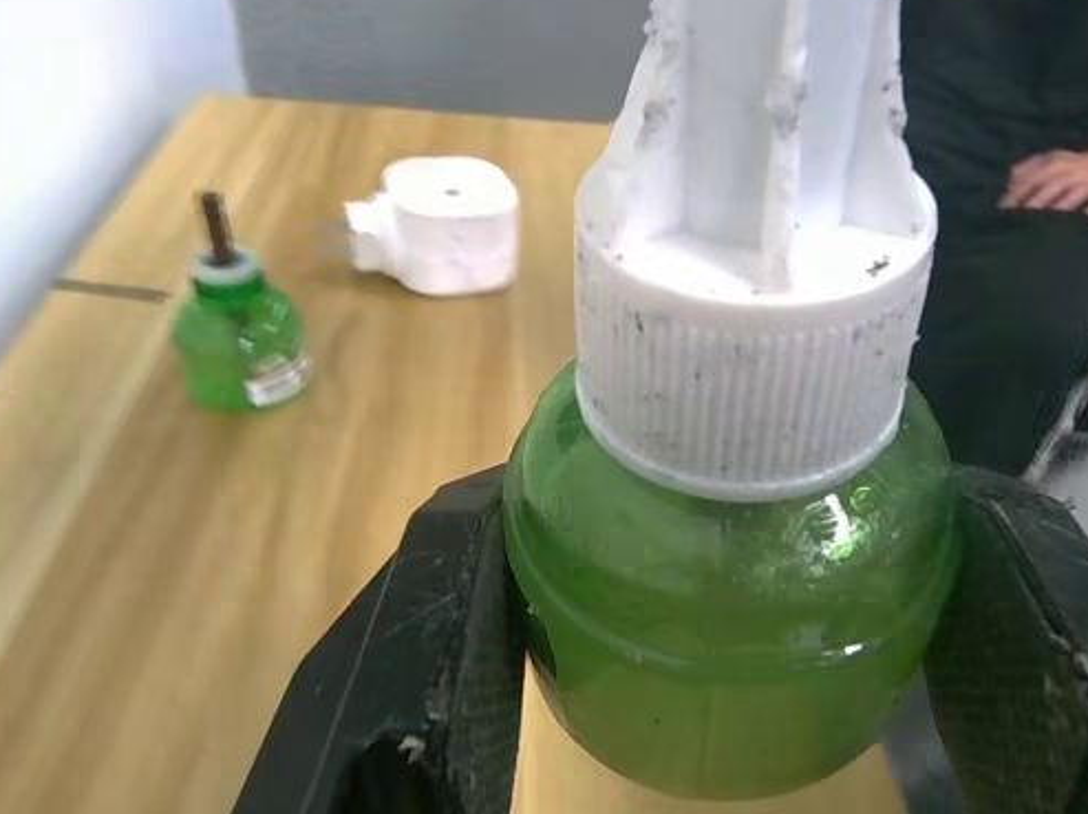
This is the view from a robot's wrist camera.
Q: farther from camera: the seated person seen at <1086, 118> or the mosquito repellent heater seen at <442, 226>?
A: The seated person.
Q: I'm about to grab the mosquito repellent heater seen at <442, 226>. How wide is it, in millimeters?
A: ~76 millimeters.
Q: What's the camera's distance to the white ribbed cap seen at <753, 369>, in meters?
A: ~0.06 meters.
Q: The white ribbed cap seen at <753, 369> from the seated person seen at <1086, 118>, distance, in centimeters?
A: ~100 centimeters.
